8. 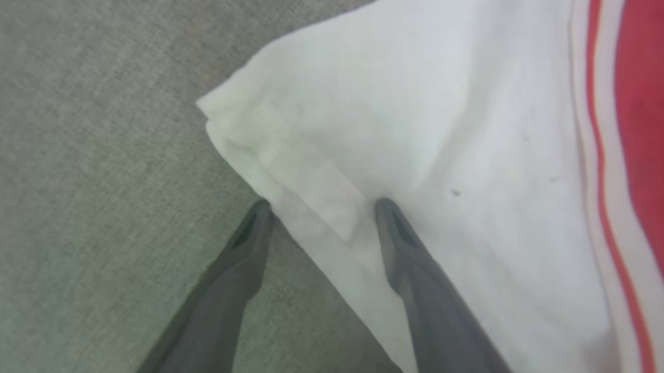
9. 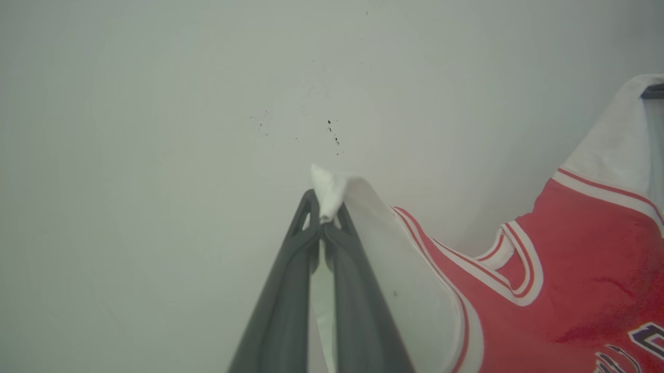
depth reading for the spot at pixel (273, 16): 32.4 cm
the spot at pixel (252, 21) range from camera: 32.1 cm
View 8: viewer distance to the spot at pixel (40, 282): 8.5 cm
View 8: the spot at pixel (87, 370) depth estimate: 8.8 cm
